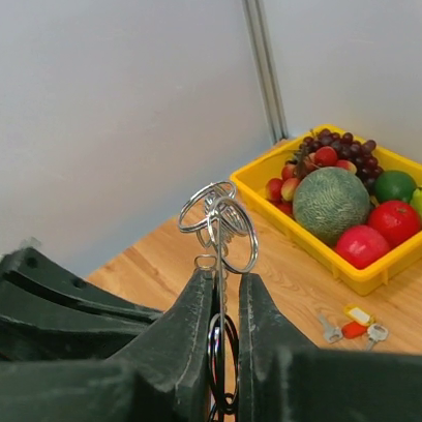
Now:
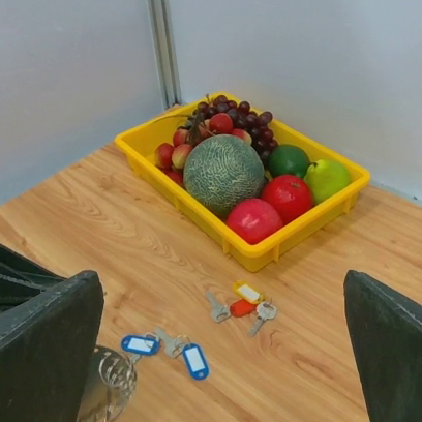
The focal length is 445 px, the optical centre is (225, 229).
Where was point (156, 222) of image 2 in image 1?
[270, 251]
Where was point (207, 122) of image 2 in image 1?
[312, 156]
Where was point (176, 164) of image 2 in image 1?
[285, 197]
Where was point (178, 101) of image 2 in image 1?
[285, 136]
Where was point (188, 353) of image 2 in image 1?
hidden
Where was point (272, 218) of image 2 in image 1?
[379, 243]
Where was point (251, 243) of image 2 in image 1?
[359, 268]
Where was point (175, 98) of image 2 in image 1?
[282, 133]
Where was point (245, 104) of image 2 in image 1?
[348, 135]
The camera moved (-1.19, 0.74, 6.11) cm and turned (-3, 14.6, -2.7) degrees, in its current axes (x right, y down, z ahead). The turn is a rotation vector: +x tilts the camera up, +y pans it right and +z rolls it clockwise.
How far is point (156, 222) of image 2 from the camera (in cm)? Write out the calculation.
In image 1: (270, 251)
Lens distortion: small
Without the rotation = (270, 251) rotated by (3, -14.6, 2.7) degrees = (155, 227)
Disparity in y = 227 - 222 = 5 px, too small to triangulate
Depth by eye ~ 70.3 cm
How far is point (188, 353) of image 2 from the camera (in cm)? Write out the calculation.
In image 1: hidden, so can't triangulate
Depth by eye ~ 53.2 cm
